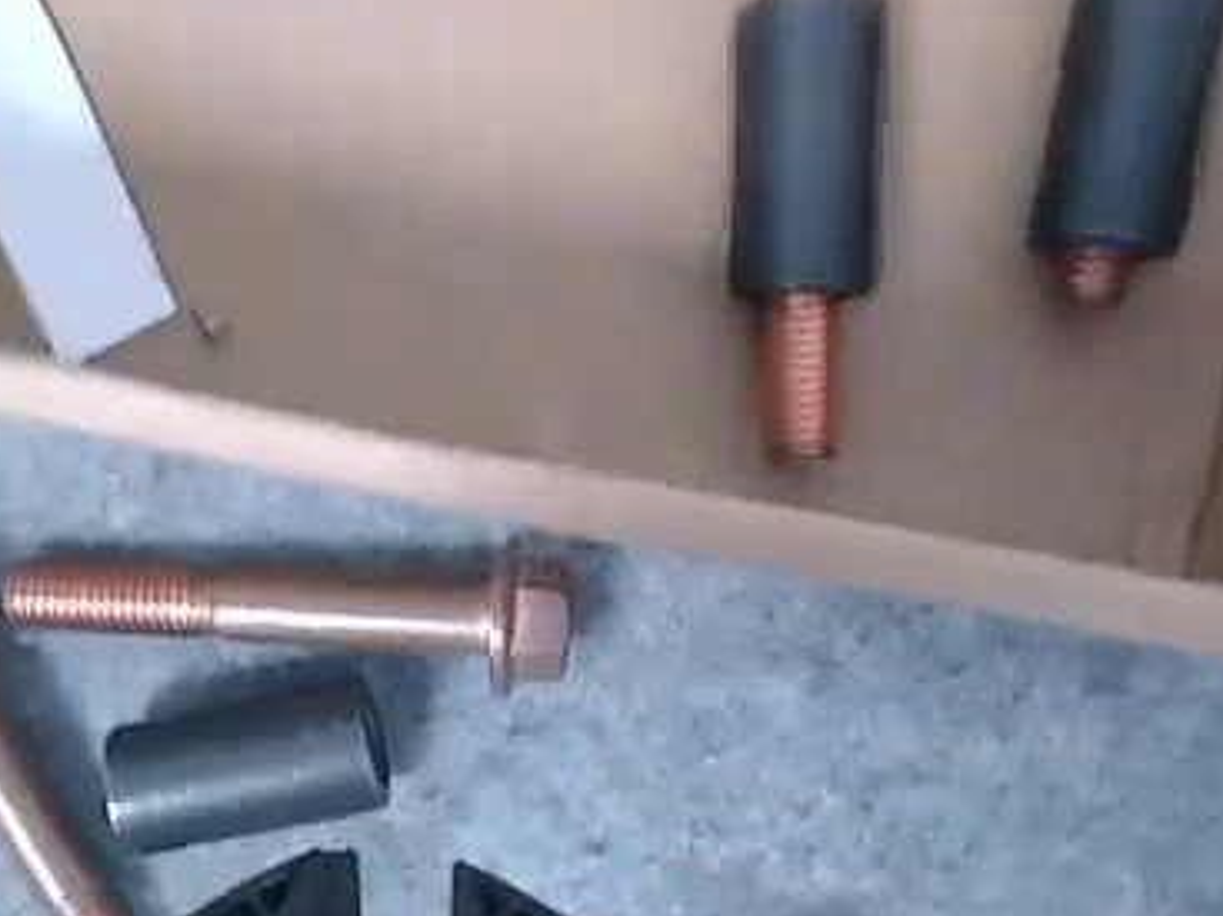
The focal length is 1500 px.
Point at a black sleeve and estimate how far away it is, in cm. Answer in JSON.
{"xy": [248, 767], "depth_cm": 18.9}
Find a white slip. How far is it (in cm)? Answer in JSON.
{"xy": [38, 154], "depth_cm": 19.4}
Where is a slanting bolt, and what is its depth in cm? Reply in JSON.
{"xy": [4, 794], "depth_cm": 19.6}
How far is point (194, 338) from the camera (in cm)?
19.7
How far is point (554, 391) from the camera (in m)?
0.196
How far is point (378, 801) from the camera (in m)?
0.192
